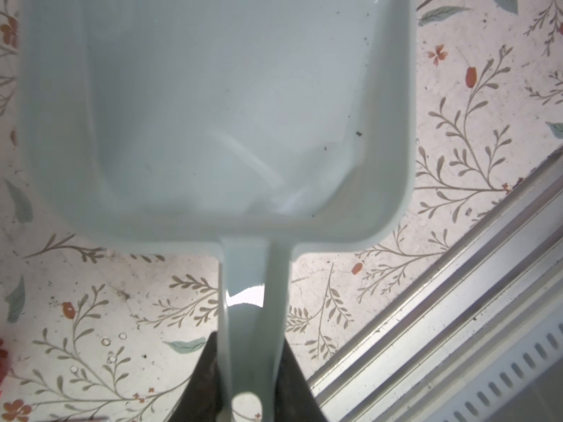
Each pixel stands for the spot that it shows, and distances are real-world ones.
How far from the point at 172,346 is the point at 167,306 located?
0.03 m

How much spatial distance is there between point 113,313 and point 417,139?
0.727 ft

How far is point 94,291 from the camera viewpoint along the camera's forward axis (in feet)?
0.44

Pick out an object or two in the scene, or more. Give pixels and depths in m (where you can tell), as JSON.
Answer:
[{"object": "aluminium rail", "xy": [476, 292], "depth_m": 0.196}, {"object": "pale blue-grey dustpan", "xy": [221, 110]}]

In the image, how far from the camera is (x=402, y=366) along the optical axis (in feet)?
0.64

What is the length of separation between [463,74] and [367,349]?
181mm

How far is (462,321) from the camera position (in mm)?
199

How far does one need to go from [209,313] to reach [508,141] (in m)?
0.22

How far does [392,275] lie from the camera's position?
179mm

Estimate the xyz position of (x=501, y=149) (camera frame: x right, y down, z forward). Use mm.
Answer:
(140, -37, 177)

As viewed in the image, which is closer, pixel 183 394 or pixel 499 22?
pixel 183 394

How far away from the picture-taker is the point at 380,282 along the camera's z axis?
178 mm

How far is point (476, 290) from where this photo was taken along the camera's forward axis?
195mm

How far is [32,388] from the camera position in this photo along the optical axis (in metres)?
0.14

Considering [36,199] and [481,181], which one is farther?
[481,181]

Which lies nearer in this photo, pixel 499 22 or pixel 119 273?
pixel 119 273

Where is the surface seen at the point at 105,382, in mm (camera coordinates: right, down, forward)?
(-122, 112, 148)

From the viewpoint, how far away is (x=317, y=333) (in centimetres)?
17.5
